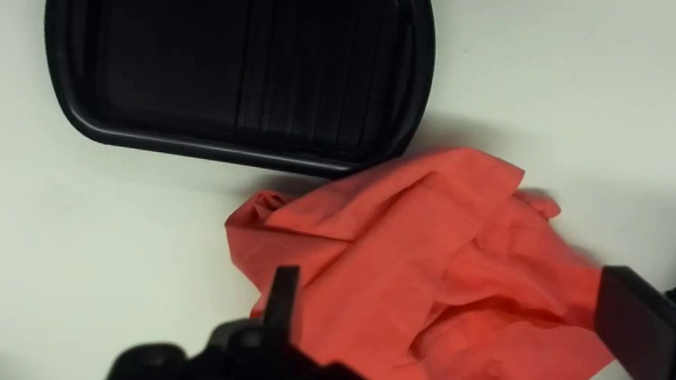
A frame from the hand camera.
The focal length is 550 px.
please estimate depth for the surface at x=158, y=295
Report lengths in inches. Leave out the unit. 16.9
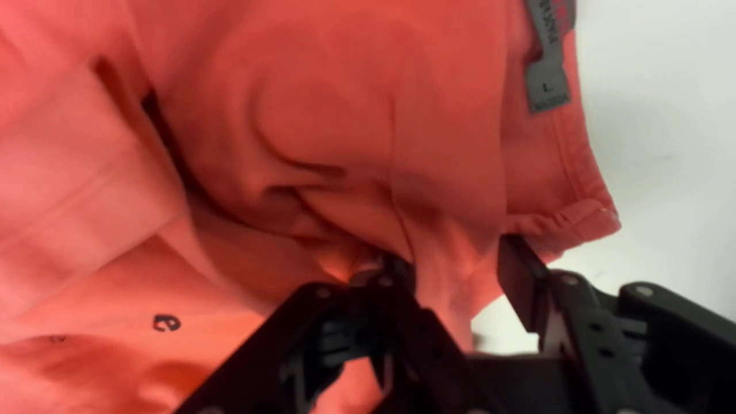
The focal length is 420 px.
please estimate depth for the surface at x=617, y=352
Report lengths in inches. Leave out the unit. 3.5
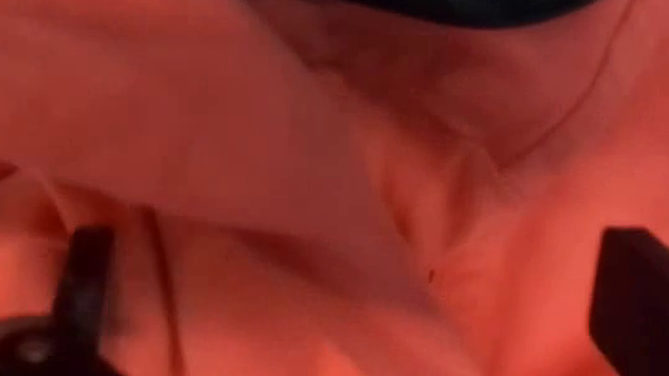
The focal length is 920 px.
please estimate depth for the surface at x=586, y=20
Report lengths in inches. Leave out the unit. 6.9
